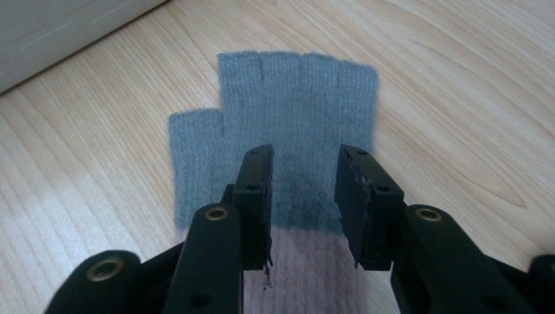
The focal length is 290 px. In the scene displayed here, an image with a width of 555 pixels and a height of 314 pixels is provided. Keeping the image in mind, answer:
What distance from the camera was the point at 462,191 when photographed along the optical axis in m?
0.15

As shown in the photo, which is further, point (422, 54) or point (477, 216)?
point (422, 54)

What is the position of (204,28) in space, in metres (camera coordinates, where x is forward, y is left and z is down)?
(0.186, 0.047, -0.084)

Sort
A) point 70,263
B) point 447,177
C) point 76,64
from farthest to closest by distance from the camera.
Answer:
1. point 76,64
2. point 447,177
3. point 70,263

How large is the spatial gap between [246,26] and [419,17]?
120 mm

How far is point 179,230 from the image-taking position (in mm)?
135

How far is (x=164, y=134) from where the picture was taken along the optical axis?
156 millimetres

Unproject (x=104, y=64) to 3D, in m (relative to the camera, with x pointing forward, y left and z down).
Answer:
(0.172, 0.105, -0.056)

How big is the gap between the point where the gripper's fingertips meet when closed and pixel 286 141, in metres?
0.03

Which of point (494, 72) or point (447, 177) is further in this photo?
point (494, 72)

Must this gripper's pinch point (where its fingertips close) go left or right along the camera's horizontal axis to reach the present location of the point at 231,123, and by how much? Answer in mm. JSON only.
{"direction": "left", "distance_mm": 33}

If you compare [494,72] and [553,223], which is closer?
[553,223]

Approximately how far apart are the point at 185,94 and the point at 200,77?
1.5 cm

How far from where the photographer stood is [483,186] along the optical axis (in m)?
0.15

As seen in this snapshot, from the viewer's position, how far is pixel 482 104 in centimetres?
17.0

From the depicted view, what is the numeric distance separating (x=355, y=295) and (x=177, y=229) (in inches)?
3.46

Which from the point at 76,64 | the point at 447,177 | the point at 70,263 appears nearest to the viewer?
the point at 70,263

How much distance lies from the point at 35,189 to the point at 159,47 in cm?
10.4

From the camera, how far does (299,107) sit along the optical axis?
0.15 metres

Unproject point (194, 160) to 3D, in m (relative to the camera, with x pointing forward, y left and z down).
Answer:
(0.140, 0.041, 0.002)

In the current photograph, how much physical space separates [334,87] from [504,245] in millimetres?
116

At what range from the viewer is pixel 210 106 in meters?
0.16

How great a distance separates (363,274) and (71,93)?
18.6cm

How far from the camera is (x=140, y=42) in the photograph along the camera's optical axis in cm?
18.0

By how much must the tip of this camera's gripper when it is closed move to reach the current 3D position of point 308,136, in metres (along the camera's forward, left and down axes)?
(0.024, -0.006, -0.016)

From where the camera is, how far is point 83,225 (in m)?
0.14

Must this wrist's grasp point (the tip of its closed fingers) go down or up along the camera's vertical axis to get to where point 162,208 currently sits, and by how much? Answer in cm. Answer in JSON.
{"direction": "down", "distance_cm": 1.9}
